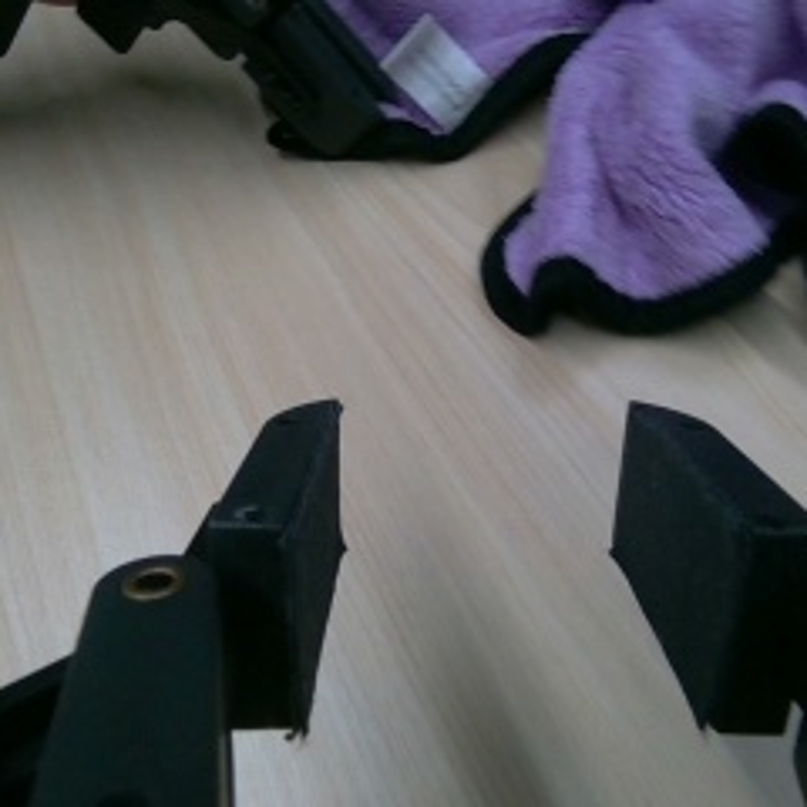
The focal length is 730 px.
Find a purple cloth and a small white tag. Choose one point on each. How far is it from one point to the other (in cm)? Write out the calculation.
Purple cloth: pixel (701, 183), depth: about 16.9 cm
Small white tag: pixel (428, 62), depth: about 22.5 cm
Gap in the image plane: about 8.2 cm
Depth gap = 22.5 - 16.9 = 5.6 cm
Straight-line distance = sqrt(gap in the image plane^2 + depth gap^2) = sqrt(8.2^2 + 5.6^2) = 9.9 cm
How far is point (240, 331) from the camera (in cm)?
19.6
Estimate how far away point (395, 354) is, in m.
0.186
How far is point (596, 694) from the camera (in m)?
0.137
